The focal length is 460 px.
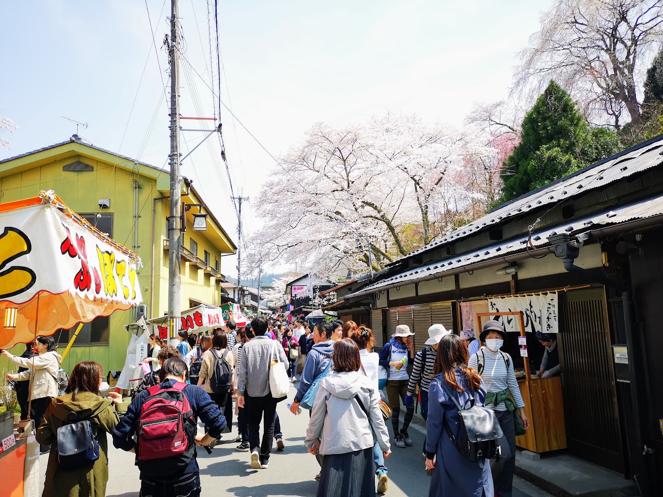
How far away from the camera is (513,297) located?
7.32 metres

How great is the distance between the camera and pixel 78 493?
3844mm

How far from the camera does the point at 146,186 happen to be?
52.6ft

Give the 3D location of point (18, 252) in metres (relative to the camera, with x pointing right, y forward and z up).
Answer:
(-2.61, 3.80, -0.03)

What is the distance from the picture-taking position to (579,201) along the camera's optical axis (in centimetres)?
727

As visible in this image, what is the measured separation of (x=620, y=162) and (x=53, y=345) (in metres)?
10.1

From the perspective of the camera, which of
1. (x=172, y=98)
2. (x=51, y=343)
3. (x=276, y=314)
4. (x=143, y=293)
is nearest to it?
(x=51, y=343)

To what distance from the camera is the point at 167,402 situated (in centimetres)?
365

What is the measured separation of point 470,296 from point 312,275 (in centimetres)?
1722

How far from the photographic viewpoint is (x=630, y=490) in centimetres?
507

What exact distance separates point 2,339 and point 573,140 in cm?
1775

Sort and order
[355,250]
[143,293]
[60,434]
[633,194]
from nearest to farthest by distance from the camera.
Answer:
[60,434], [633,194], [143,293], [355,250]

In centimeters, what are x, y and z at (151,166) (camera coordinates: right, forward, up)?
(-618, 1564, 281)

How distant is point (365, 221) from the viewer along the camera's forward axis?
21.2 metres

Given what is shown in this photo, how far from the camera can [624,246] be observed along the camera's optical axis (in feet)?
17.0

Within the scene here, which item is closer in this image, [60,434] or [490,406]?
[60,434]

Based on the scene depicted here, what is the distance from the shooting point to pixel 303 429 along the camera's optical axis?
8633mm

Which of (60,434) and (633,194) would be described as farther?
(633,194)

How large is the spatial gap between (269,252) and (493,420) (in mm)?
20271

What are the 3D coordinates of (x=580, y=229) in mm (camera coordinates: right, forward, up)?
(2744, 5023, 211)

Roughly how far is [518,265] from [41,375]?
787cm

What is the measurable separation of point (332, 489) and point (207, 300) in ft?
72.2
